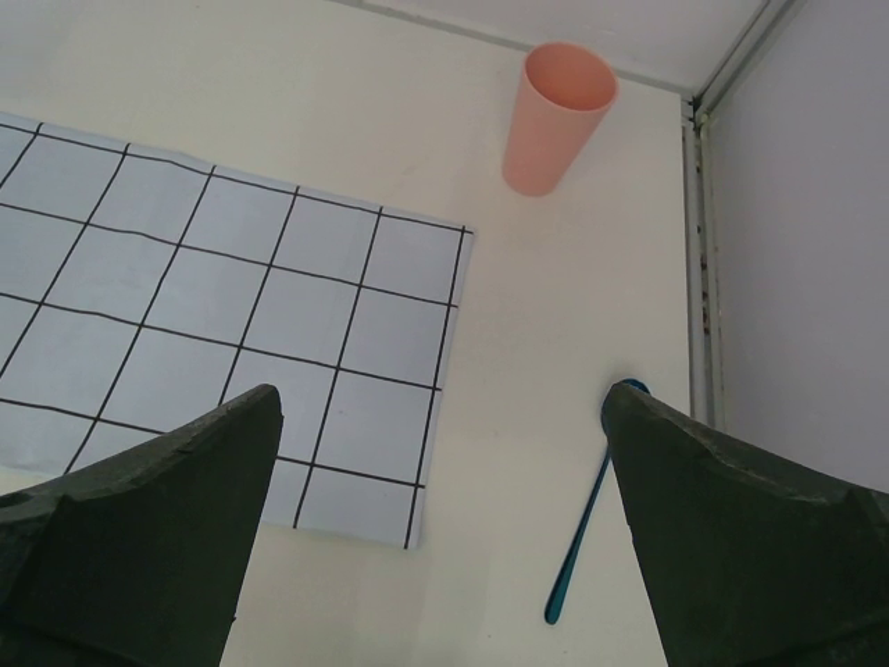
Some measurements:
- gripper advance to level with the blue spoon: 24 mm
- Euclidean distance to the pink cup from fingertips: 380 mm
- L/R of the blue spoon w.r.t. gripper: right
